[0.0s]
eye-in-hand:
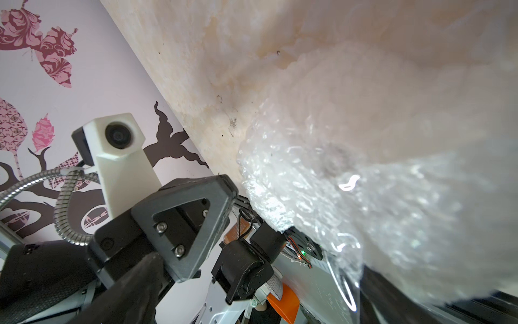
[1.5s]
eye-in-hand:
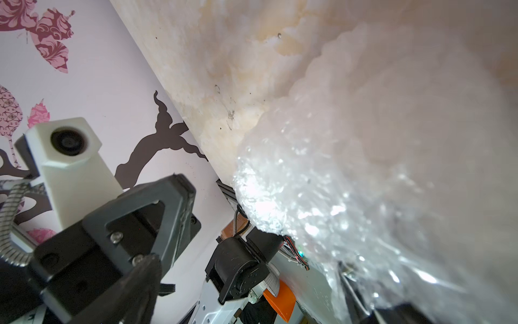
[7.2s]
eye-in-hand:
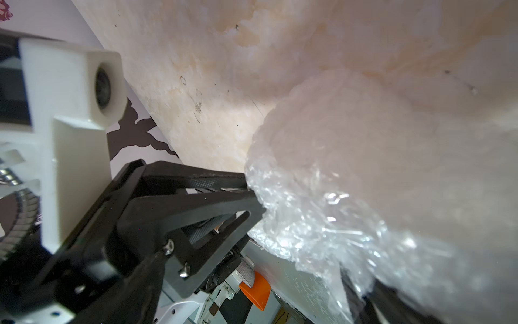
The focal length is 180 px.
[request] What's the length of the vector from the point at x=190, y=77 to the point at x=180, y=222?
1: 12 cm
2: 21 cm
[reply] 2
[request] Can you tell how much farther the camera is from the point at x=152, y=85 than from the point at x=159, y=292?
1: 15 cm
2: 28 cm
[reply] 2
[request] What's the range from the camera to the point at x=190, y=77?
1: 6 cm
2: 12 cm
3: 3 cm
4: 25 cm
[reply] 4
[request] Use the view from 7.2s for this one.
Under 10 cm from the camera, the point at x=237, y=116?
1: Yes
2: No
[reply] 2
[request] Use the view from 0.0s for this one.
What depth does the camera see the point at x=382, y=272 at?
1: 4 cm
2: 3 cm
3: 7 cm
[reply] 3
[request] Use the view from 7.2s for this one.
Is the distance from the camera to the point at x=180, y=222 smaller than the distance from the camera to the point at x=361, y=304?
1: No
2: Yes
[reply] 1
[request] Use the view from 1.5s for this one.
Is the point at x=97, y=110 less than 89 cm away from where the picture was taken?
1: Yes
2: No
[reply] 1
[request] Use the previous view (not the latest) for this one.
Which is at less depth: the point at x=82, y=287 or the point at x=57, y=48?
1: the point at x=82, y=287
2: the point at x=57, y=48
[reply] 1
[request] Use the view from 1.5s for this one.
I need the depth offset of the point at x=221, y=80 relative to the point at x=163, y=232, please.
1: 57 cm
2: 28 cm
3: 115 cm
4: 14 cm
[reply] 4
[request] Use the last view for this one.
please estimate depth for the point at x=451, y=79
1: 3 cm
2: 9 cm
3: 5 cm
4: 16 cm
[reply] 2
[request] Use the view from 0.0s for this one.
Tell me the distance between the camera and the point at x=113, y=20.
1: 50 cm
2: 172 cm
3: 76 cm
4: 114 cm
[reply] 1
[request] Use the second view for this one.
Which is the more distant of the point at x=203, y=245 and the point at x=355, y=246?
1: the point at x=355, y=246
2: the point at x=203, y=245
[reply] 2
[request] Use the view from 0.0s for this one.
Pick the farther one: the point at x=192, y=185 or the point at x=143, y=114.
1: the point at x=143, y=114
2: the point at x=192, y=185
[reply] 1
